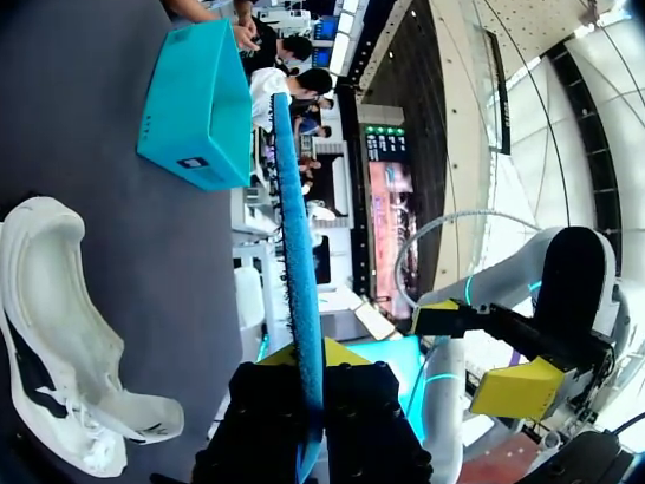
From this vantage point, how far off is the spot at pixel (x=460, y=315)?
(1) 0.258 m
(2) 0.162 m
(2) 0.162 m
i need the depth for the spot at pixel (x=189, y=59)
(1) 0.147 m
(2) 0.315 m
(2) 0.315 m
closer to camera: the spot at pixel (x=449, y=106) or the spot at pixel (x=513, y=372)?
(1) the spot at pixel (x=449, y=106)
(2) the spot at pixel (x=513, y=372)
(2) the spot at pixel (x=513, y=372)
What's the depth to the spot at pixel (x=514, y=138)?
(1) 4.365 m
(2) 6.129 m
(3) 8.605 m
(4) 12.082 m
(1) 4.365 m
Next: the spot at pixel (x=312, y=397) or the spot at pixel (x=181, y=158), which is closer to the camera?
(1) the spot at pixel (x=181, y=158)
(2) the spot at pixel (x=312, y=397)
(2) the spot at pixel (x=312, y=397)
